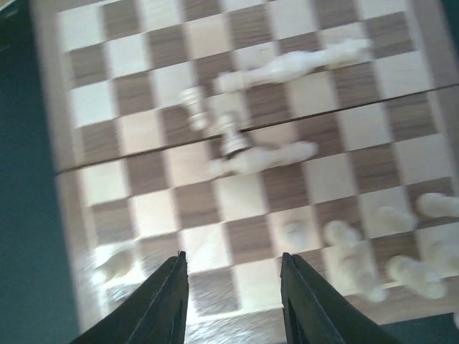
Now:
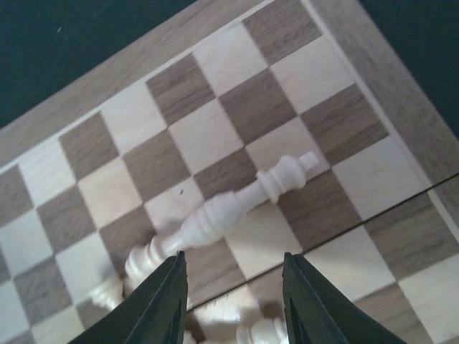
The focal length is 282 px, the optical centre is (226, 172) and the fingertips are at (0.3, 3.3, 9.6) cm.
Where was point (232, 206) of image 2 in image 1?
[305, 61]
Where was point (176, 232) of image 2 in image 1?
[258, 68]
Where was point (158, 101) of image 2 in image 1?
out of view
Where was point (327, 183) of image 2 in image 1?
[367, 70]
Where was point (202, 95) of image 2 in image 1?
out of view
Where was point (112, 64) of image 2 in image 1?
out of view
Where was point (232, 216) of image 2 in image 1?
[304, 67]
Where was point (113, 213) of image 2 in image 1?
[208, 51]
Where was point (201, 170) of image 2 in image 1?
[284, 38]
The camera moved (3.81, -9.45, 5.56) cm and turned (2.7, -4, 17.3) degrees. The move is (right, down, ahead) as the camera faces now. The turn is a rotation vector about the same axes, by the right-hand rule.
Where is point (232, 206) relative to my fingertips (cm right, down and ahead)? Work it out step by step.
In image 1: (305, 61)
Lens distortion: small
Without the rotation = (305, 61) rotated by (-2.7, 4, -17.3) degrees = (290, 53)
Parallax in y = 53 - 206 = -153 px
Pixels from centre = 53 - 172 = -119 px
Depth = (focal length * move down - pixels from centre * move ahead) / parallax = (282 * (-9.45) - (-119) * 5.56) / (-153) = (-2664.9 - (-661.64)) / (-153) = -2003.26 / (-153) = 13.1 cm
Right of the camera = (x - centre x) * depth / focal length = (232 - 226) * 13.1 / 282 = 0.3 cm
Down from the camera = (y - centre y) * depth / focal length = (206 - 172) * 13.1 / 282 = 1.6 cm
From the fingertips = (right, down, depth) - fingertips = (0.3, 1.6, 13.1) - (0.3, 3.3, 9.6) = (0.0, -1.7, 3.5) cm
Is that point where the fingertips would close? no
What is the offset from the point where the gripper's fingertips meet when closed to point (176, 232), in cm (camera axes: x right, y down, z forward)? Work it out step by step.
In image 1: (258, 68)
Lens distortion: small
Without the rotation = (258, 68) rotated by (-2.7, 4, -17.3) degrees = (247, 74)
Parallax in y = 74 - 232 = -158 px
Pixels from centre = 74 - 172 = -98 px
Depth = (focal length * move down - pixels from centre * move ahead) / parallax = (282 * (-9.45) - (-98) * 5.56) / (-158) = (-2664.9 - (-544.88)) / (-158) = -2120.02 / (-158) = 13.4 cm
Right of the camera = (x - centre x) * depth / focal length = (176 - 226) * 13.4 / 282 = -2.4 cm
Down from the camera = (y - centre y) * depth / focal length = (232 - 172) * 13.4 / 282 = 2.9 cm
From the fingertips = (right, down, depth) - fingertips = (-2.4, 2.9, 13.4) - (0.3, 3.3, 9.6) = (-2.7, -0.4, 3.8) cm
Is that point where the fingertips would close? no
